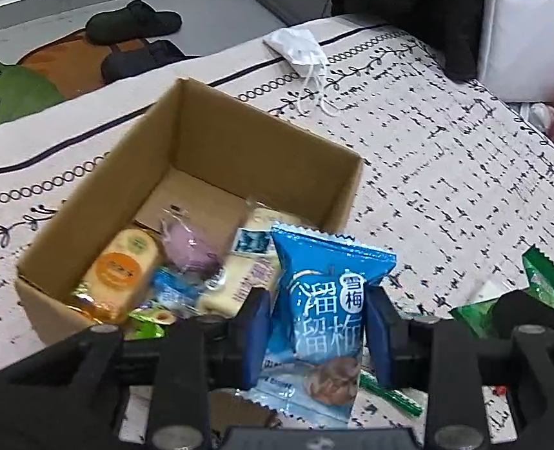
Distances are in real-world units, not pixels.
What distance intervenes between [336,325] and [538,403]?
0.242 feet

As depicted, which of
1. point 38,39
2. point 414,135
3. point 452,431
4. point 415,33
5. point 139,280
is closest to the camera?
point 452,431

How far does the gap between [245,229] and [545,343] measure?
0.941ft

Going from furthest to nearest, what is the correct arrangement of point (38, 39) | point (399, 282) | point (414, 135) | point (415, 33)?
1. point (38, 39)
2. point (415, 33)
3. point (414, 135)
4. point (399, 282)

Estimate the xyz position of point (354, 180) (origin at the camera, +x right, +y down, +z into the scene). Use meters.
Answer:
(0.052, -0.030, 0.322)

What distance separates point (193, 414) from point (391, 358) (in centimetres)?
5.0

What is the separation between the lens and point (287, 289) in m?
0.144

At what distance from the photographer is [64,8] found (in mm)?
1205

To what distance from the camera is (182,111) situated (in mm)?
361

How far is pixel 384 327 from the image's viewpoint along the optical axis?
115 mm

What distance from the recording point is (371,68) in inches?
22.04

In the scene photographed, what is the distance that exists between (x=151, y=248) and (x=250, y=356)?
24.3cm

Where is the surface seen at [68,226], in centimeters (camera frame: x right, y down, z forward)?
(-12.3, 0.3, 26.4)

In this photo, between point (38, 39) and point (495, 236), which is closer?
point (495, 236)

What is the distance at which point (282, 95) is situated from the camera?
50.5 centimetres

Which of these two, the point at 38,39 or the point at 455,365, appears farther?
the point at 38,39

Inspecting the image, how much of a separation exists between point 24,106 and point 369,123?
33.47 inches

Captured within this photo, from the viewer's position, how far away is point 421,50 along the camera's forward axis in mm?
612

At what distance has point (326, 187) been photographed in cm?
35.8

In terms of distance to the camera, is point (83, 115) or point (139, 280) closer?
point (139, 280)

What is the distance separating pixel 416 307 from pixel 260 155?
177 mm

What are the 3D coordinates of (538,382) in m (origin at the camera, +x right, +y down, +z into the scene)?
(0.044, 0.028, 0.071)

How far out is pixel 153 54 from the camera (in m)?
1.072
